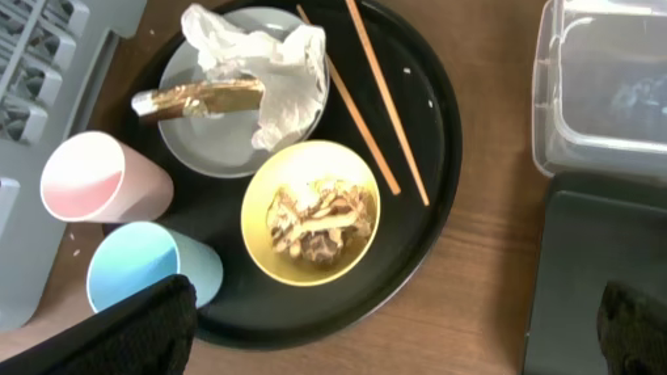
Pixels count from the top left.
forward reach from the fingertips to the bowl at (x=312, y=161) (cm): 27
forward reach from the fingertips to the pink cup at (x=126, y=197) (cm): 23
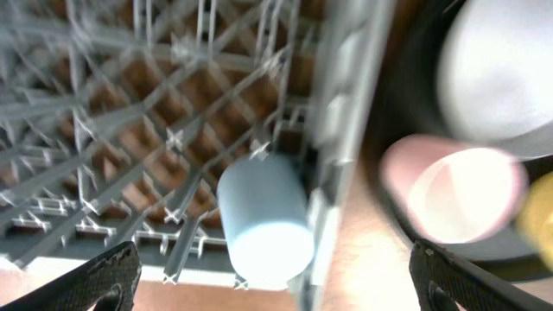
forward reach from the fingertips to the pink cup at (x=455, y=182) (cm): 11
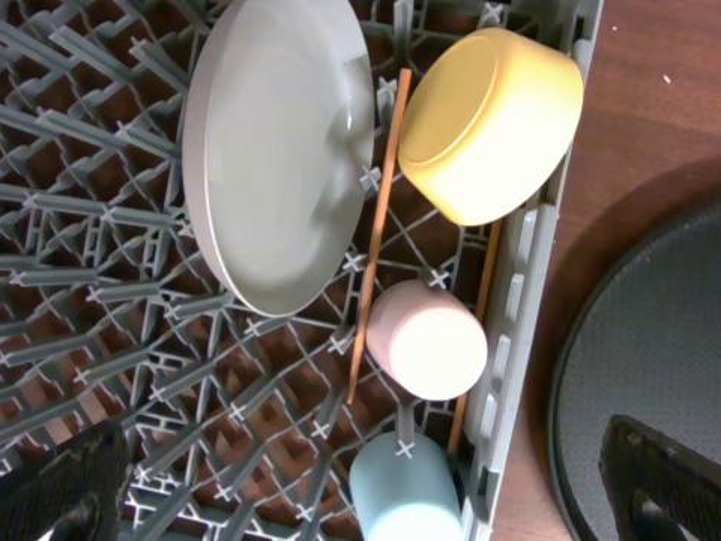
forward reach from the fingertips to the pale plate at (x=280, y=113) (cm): 23
